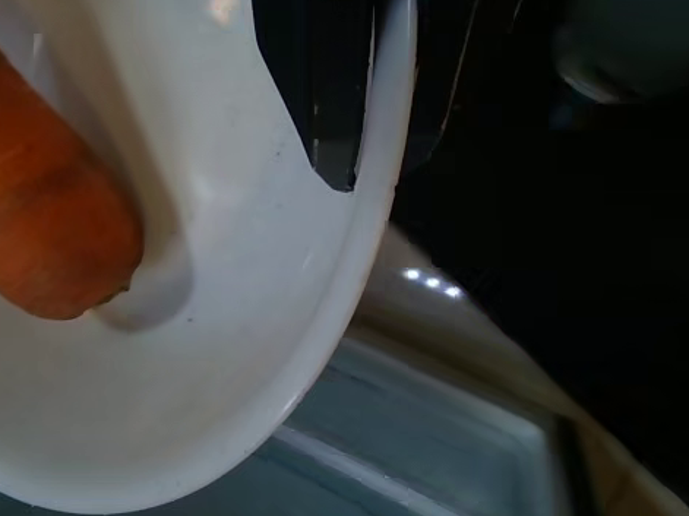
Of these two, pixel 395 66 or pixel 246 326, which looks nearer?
pixel 395 66

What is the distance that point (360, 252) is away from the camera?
7.8 cm

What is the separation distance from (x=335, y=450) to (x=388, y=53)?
1.350 ft

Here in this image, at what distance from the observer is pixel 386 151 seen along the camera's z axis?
0.239ft

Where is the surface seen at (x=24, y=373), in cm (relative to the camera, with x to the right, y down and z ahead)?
(-7.7, 2.8, 13.5)

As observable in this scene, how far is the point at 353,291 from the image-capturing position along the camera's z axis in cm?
8.0

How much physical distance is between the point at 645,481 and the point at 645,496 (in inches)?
0.63

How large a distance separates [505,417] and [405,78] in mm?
577

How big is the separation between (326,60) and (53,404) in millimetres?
106

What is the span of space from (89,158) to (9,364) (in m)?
0.054

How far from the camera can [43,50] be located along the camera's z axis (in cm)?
14.4

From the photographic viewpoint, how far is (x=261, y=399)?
0.093m

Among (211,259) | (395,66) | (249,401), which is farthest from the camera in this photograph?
(211,259)

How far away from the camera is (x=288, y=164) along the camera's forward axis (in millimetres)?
120

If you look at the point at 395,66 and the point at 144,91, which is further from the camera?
the point at 144,91

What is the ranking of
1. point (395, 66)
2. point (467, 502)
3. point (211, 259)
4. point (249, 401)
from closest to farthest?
point (395, 66) → point (249, 401) → point (211, 259) → point (467, 502)

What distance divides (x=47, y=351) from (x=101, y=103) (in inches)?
2.53

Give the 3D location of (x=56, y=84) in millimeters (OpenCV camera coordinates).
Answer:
(-74, -45, 144)

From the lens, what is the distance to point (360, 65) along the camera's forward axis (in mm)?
70

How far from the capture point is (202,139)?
0.448 feet

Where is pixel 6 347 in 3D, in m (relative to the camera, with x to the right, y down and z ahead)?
(-0.084, 0.022, 0.138)

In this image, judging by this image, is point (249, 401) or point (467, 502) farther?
point (467, 502)

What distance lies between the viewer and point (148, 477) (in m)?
0.106
